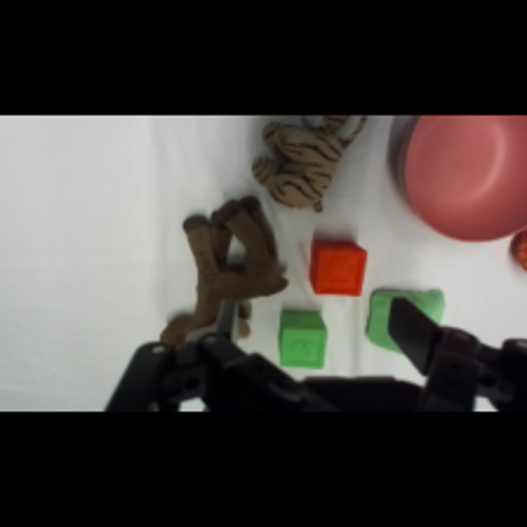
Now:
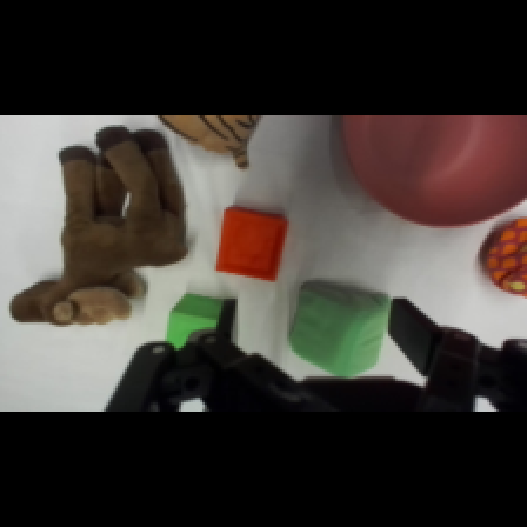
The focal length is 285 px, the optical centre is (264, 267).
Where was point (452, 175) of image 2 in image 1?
[484, 194]
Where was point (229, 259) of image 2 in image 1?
[324, 285]
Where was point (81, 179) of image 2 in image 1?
[204, 241]
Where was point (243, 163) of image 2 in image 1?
[319, 208]
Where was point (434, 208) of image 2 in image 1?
[475, 225]
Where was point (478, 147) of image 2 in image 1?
[503, 170]
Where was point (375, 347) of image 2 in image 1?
hidden
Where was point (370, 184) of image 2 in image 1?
[425, 215]
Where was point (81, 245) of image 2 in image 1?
[215, 291]
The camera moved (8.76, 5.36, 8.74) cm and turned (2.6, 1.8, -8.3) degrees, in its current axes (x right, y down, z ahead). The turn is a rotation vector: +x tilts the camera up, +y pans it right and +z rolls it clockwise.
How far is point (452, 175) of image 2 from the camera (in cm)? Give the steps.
In image 1: (484, 194)
Lens distortion: small
Corrected for the turn = (484, 194) rotated by (-2.6, -1.8, 8.3) degrees = (475, 240)
Parallax in y = 240 - 175 = 65 px
Pixels from centre = 240 - 267 = -27 px
Depth = (focal length * move down - pixels from centre * move ahead) / parallax = (285 * 5.36 - (-27) * 8.74) / 65 = (1527.6 - (-235.98)) / 65 = 1763.58 / 65 = 27.1 cm
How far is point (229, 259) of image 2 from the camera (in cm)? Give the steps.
In image 1: (324, 285)
Lens distortion: small
Corrected for the turn = (324, 285) rotated by (-2.6, -1.8, 8.3) degrees = (311, 306)
Parallax in x = 311 - 229 = 82 px
Pixels from centre = 311 - 264 = 47 px
Depth = (focal length * move right - pixels from centre * move ahead) / parallax = (285 * 8.76 - 47 * 8.74) / 82 = (2496.6 - 410.78) / 82 = 2085.82 / 82 = 25.4 cm
